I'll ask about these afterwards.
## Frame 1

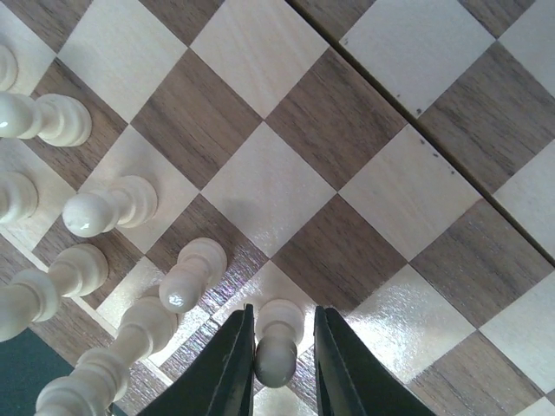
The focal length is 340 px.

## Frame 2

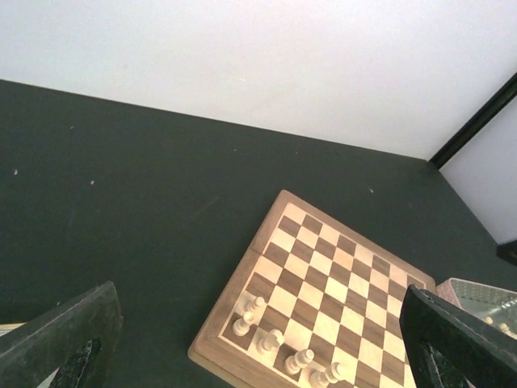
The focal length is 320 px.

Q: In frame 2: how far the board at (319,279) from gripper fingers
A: Approx. 13.2 in.
